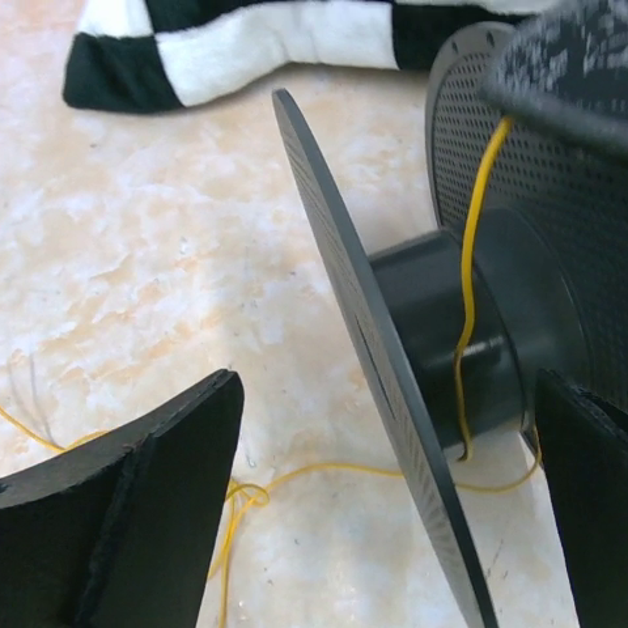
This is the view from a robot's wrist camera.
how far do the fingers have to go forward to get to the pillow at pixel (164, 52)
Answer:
Still 24.8 cm.
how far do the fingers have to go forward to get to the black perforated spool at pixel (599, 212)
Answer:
Still 3.5 cm.
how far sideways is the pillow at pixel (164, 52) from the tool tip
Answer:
Best guess: 13.1 cm left.
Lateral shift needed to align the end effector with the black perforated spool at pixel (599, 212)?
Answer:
About 5.6 cm right.
